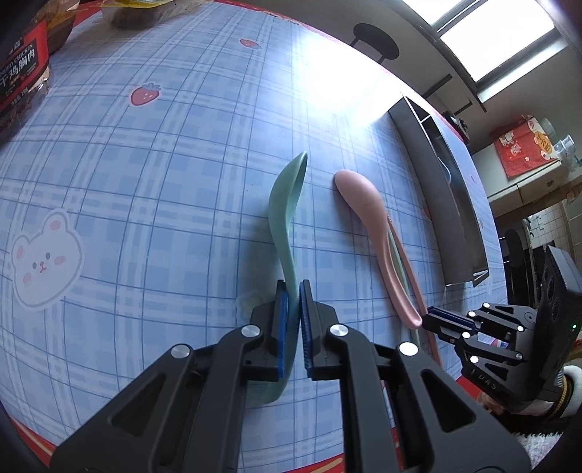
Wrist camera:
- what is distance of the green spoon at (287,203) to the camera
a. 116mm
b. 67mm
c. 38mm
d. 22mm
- a.
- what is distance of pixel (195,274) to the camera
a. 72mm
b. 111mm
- b.
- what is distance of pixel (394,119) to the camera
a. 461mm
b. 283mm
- b.
